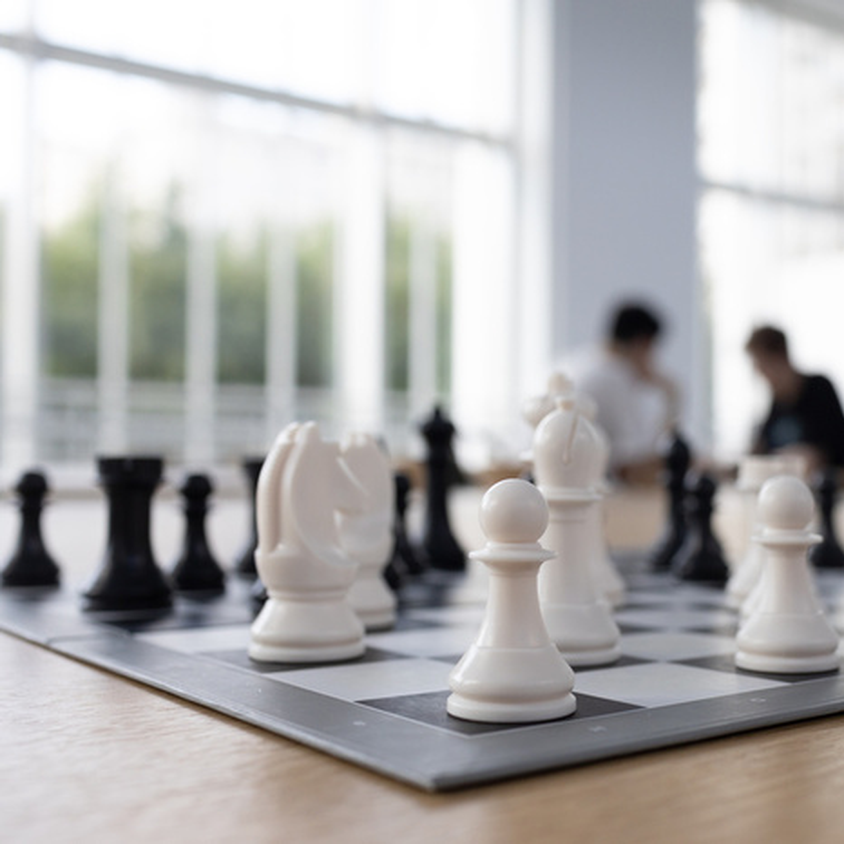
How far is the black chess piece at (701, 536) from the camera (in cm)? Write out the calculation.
Edge pixels: (710, 475), (697, 582)
True size: about 3.9 cm
Size in the image = sqrt((710 - 697)^2 + (582 - 475)^2) = 108 px
Focal length: about 1680 px
Depth = focal length * true size / size in the image = 1680 * 3.9 / 108 = 60.7 cm
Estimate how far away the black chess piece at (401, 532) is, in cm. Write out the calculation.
Edge pixels: (396, 473), (413, 575)
True size: about 3.7 cm
Size in the image = sqrt((413 - 396)^2 + (575 - 473)^2) = 103 px
Depth = focal length * true size / size in the image = 1680 * 3.7 / 103 = 60.3 cm
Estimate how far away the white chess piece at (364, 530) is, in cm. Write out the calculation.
Edge pixels: (364, 433), (369, 630)
True size: about 5.6 cm
Size in the image = sqrt((369 - 364)^2 + (630 - 433)^2) = 197 px
Depth = focal length * true size / size in the image = 1680 * 5.6 / 197 = 47.8 cm
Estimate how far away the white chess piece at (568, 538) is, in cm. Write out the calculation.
Edge pixels: (561, 403), (587, 667)
True size: about 6.9 cm
Size in the image = sqrt((587 - 561)^2 + (667 - 403)^2) = 265 px
Depth = focal length * true size / size in the image = 1680 * 6.9 / 265 = 43.7 cm
